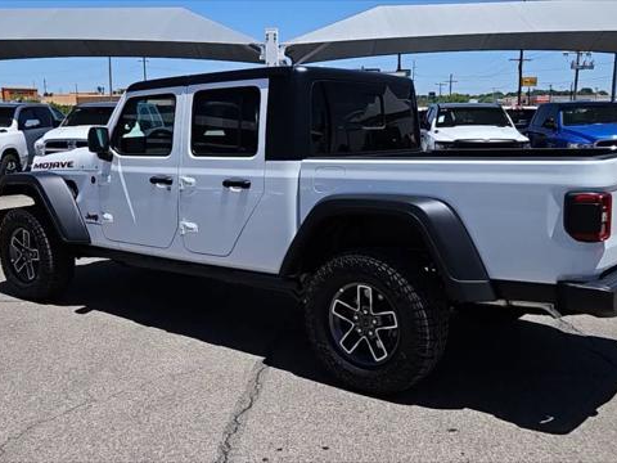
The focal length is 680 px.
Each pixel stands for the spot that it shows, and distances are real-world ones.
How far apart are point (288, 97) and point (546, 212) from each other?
178 cm

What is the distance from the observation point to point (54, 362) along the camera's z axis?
15.1 ft

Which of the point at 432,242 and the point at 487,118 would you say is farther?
the point at 487,118

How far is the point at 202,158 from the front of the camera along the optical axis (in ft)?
15.5

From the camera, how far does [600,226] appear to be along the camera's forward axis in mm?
3168

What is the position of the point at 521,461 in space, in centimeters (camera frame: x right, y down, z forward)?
(100, 108, 317)

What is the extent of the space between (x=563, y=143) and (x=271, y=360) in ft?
34.3

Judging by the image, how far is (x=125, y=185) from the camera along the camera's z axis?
5330 mm

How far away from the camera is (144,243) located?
17.2 feet

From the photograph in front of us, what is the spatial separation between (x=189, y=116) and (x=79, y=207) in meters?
1.52

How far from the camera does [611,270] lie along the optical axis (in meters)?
3.40

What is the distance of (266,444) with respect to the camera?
11.2 feet

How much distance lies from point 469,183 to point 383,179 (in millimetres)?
523

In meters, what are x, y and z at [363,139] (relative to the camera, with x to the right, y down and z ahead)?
(0.39, -0.65, 4.83)

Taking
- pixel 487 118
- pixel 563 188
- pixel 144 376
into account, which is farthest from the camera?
pixel 487 118

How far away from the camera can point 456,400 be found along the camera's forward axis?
389 centimetres

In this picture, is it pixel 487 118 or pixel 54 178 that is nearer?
pixel 54 178

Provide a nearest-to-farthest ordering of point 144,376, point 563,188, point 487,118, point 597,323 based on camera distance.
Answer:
point 563,188
point 144,376
point 597,323
point 487,118

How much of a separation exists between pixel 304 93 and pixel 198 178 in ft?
3.26

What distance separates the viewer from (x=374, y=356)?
3951 mm

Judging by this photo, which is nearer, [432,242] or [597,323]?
[432,242]

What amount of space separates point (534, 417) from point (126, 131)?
3.66 metres

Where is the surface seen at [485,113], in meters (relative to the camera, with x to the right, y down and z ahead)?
(3.71, -2.47, 14.22)
